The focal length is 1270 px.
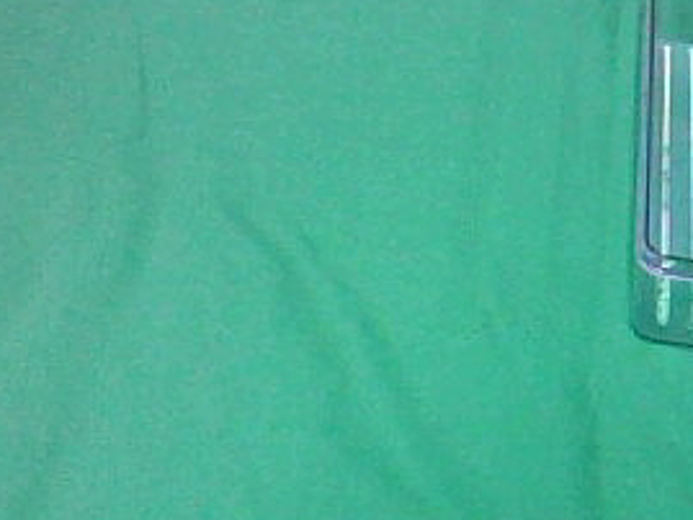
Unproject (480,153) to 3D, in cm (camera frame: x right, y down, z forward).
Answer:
(5.4, -4.3, 51.0)

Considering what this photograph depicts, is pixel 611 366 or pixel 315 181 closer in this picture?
pixel 611 366

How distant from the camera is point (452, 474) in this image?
1.357 ft

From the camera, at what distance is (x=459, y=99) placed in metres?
0.531

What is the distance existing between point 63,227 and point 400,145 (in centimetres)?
13.3

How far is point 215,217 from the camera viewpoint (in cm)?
48.4

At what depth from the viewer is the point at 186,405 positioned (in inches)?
16.91

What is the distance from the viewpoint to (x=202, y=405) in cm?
43.0

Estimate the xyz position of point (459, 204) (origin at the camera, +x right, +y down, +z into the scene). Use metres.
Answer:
(0.044, -0.022, 0.491)

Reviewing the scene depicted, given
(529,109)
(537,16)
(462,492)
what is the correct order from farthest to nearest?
(537,16)
(529,109)
(462,492)

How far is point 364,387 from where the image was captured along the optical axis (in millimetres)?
435

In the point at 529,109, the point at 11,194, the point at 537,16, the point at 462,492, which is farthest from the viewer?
the point at 537,16

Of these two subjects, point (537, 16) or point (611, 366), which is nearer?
point (611, 366)

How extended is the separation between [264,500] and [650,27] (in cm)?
25.8

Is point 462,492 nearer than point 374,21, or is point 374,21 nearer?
point 462,492

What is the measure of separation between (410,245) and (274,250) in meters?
0.051

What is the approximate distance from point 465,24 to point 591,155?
0.092 m

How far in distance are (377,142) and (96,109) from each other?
11.1 centimetres

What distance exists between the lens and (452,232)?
0.482 metres

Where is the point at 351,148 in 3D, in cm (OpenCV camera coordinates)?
(0.2, -4.5, 51.0)

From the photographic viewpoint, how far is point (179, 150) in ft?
1.660

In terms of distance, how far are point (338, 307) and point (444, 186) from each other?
74 millimetres

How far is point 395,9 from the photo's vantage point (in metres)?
0.566
